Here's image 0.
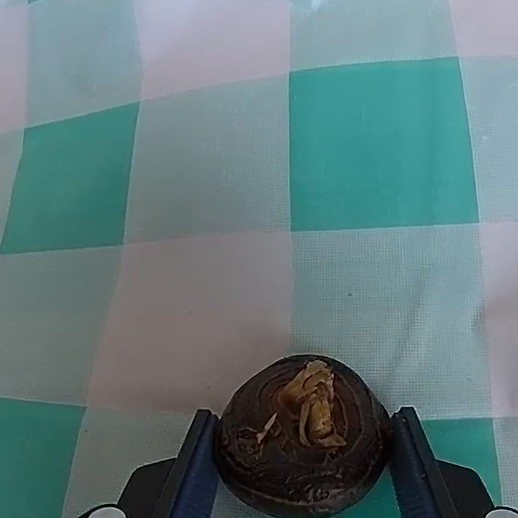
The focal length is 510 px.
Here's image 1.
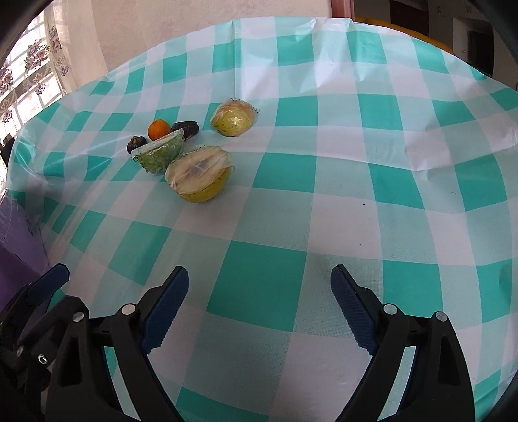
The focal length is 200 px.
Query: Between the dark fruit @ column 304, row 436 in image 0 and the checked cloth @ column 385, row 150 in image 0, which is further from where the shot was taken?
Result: It would be the checked cloth.
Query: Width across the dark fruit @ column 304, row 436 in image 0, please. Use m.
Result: Maybe 0.038 m.
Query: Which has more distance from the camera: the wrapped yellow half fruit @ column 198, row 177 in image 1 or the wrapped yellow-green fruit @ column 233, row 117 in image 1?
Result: My answer is the wrapped yellow-green fruit.
